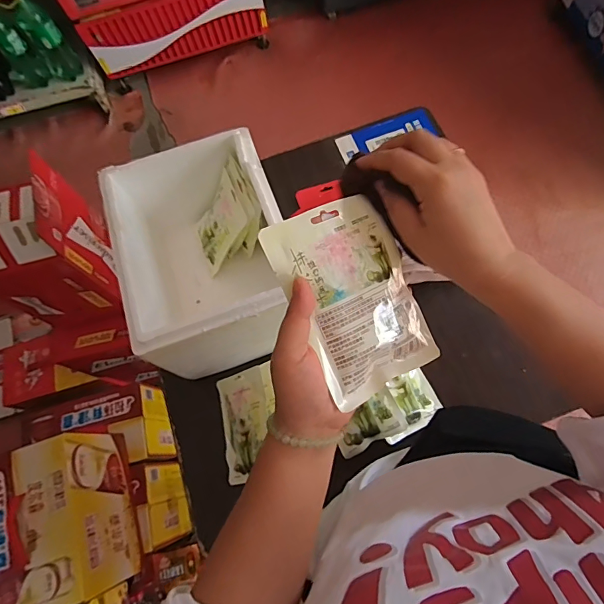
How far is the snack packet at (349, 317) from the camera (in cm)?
31.9
